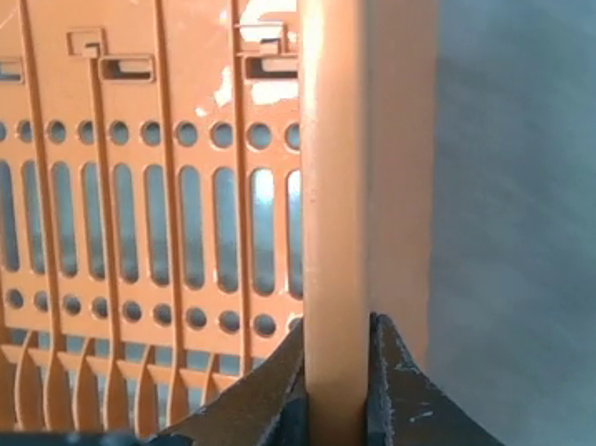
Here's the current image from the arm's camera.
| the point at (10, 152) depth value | 30.8 cm. |
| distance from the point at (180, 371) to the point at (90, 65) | 13.4 cm. |
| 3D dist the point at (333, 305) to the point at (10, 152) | 24.6 cm. |
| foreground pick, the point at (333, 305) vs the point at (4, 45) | The point at (333, 305). |
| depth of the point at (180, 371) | 28.5 cm. |
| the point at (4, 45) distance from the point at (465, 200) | 21.0 cm. |
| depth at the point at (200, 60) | 26.7 cm. |
